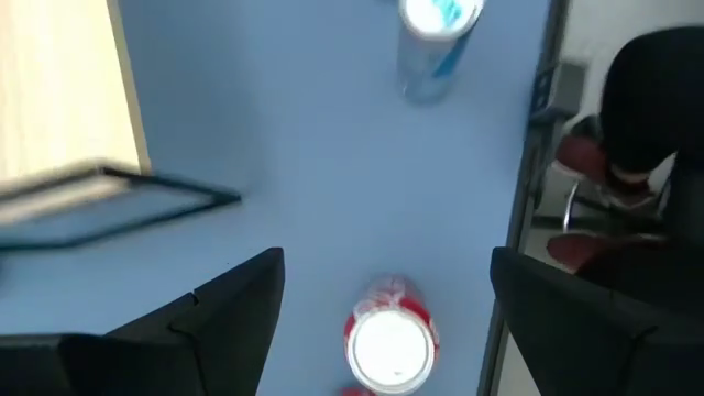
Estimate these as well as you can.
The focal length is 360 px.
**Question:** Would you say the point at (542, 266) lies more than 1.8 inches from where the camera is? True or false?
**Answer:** true

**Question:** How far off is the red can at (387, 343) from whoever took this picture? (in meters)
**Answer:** approximately 0.236 meters

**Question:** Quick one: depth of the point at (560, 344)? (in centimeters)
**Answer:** approximately 7.6 centimeters

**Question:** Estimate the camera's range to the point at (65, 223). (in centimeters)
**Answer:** approximately 39.0 centimeters

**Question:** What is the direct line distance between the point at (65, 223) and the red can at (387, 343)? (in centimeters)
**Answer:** approximately 38.3 centimeters

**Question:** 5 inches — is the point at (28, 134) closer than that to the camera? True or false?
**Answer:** false

